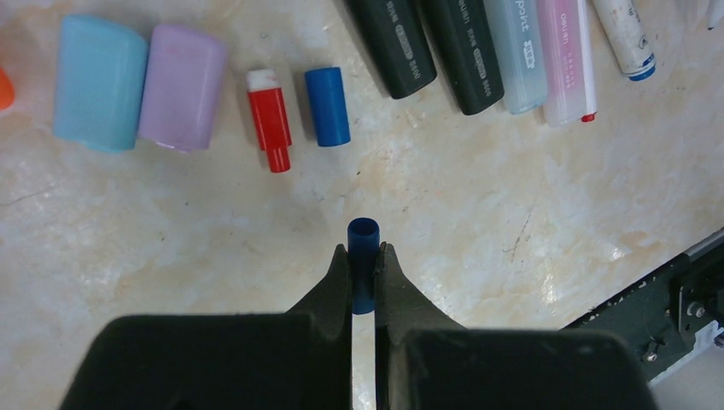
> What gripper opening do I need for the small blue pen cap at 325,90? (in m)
0.014m.
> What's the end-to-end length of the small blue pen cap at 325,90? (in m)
0.031m.
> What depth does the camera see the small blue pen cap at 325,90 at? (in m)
0.147m.
